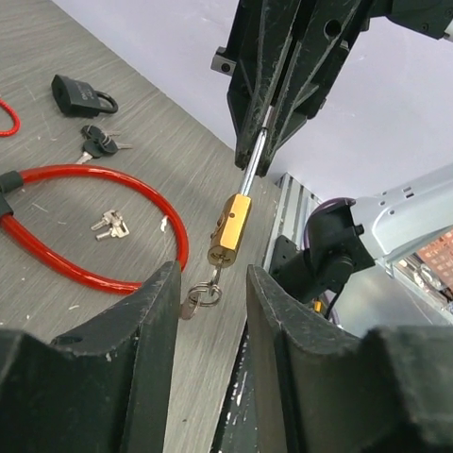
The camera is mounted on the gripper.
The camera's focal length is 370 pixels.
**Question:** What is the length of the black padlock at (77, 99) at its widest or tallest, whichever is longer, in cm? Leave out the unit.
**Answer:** 8.8

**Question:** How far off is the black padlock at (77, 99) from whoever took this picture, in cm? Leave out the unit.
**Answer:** 47.7

